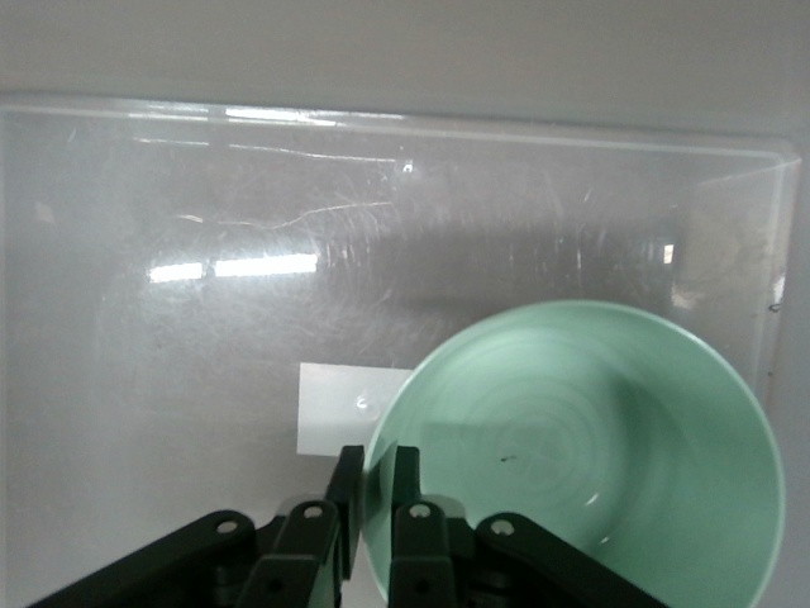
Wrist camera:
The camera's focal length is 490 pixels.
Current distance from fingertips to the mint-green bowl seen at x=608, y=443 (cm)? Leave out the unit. 9.0
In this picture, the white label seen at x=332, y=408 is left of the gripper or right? left
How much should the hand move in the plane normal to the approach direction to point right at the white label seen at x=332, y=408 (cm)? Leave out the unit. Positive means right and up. -1.9, 2.2
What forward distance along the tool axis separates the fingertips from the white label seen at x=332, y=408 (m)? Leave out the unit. 0.027
